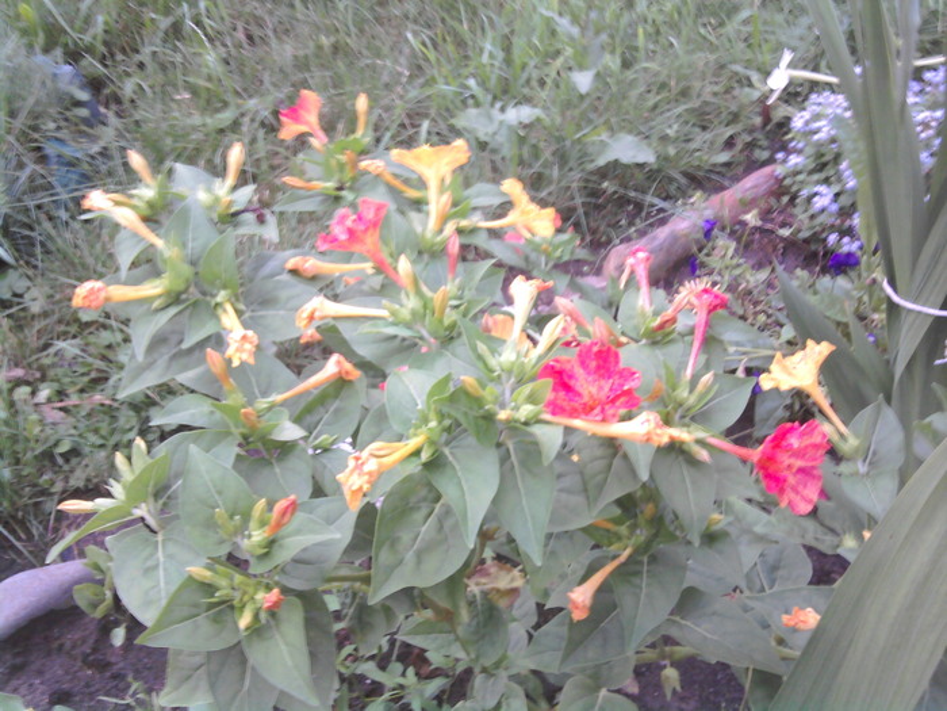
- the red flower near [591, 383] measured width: 1.9 in
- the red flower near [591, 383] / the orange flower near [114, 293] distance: 11.4 in
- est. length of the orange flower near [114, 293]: 2.1 in
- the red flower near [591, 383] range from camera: 25.1 in
